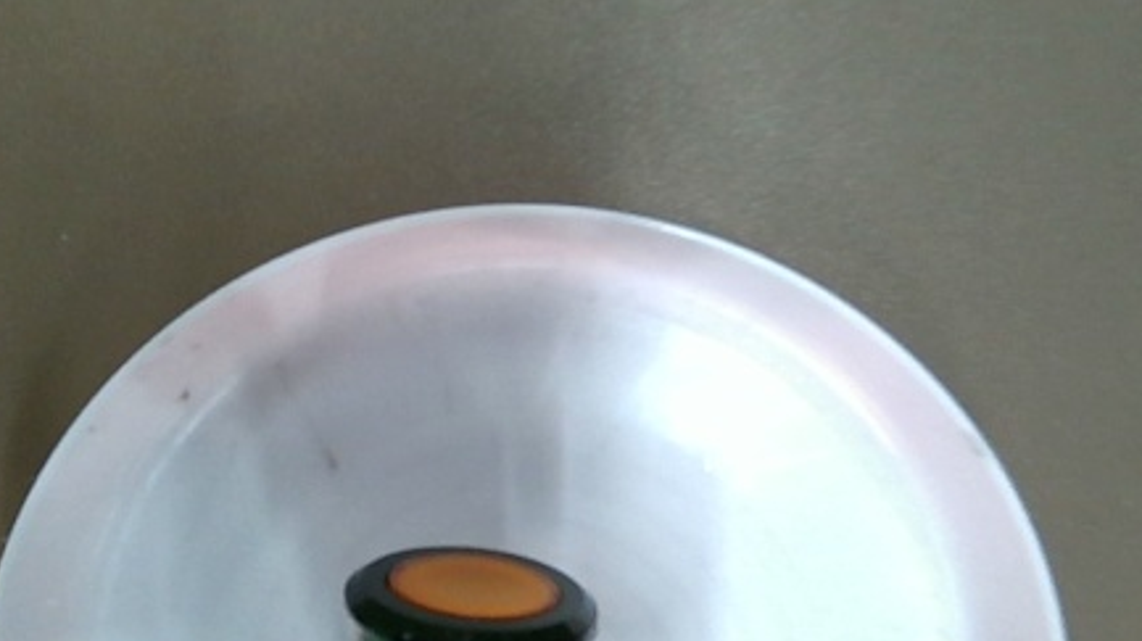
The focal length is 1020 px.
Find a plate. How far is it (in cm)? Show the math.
Location: (621, 399)
Edge pixels: (25, 503), (1055, 598)
Size in pixels = sqrt((1055 - 25)^2 + (598 - 503)^2) = 1034 px
Real size: about 17.0 cm
Distance = focal length * real size / size in pixels = 1020 * 17.0 / 1034 = 16.8 cm
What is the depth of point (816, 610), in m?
0.181
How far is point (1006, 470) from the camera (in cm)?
18.2
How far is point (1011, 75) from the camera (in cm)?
17.1
